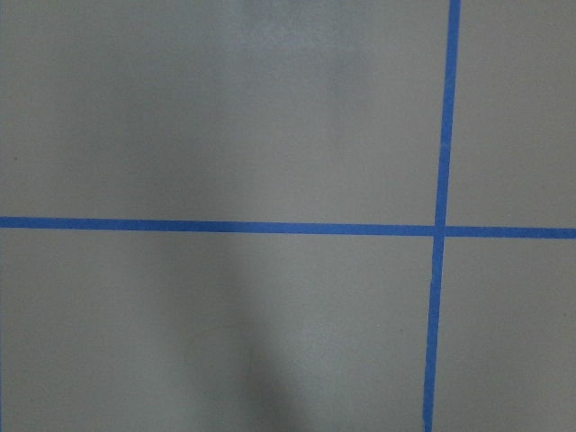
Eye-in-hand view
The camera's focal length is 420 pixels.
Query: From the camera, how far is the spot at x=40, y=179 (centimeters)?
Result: 36
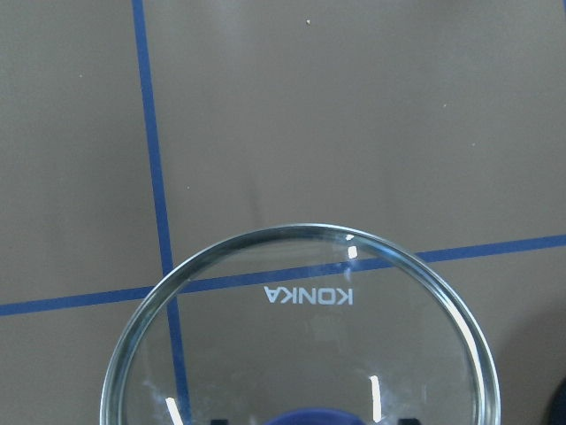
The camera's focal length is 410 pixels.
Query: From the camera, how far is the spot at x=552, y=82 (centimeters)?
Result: 38
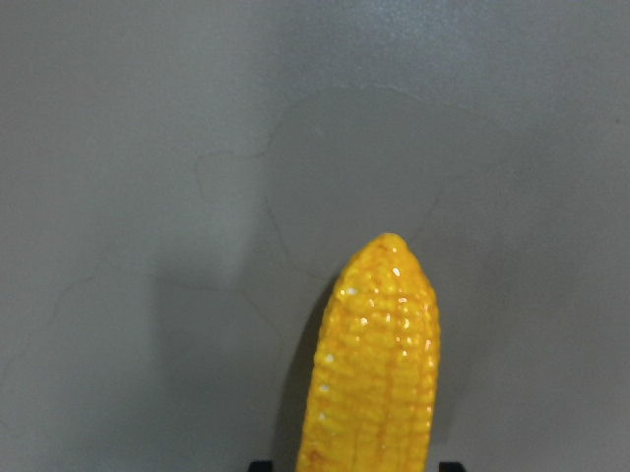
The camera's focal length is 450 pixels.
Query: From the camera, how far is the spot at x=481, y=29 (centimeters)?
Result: 15
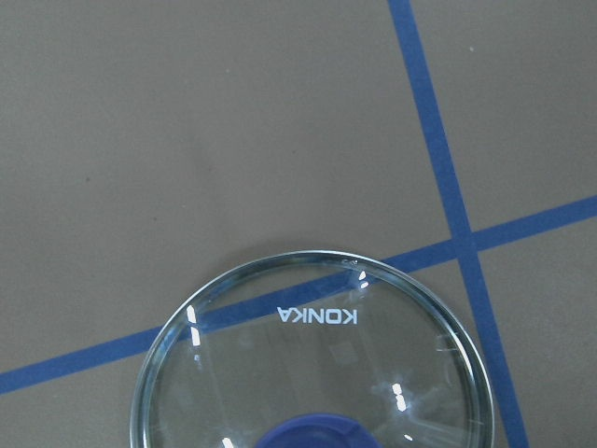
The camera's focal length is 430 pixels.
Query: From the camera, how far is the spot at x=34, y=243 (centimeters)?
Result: 21
